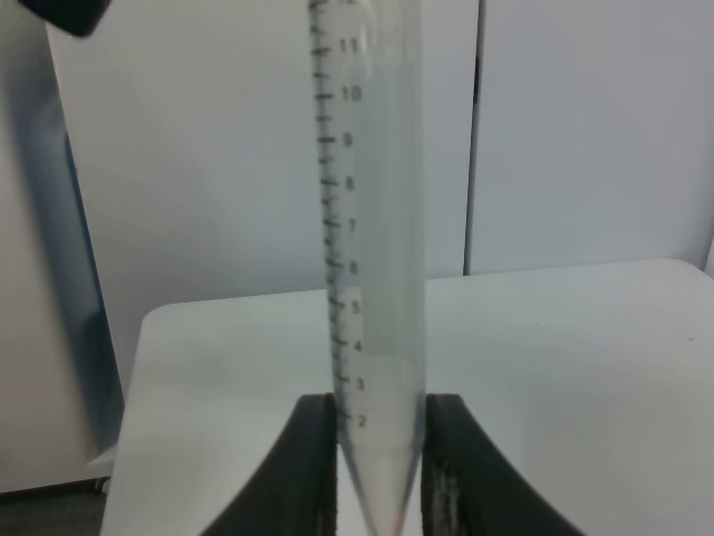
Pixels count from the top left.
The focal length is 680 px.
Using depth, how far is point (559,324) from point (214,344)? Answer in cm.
31 centimeters
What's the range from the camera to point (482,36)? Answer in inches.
23 inches
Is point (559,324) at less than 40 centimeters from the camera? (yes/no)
no
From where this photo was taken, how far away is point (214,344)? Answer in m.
0.59 meters
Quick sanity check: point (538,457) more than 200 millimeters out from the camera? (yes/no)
yes
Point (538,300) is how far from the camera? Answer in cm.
65 centimeters
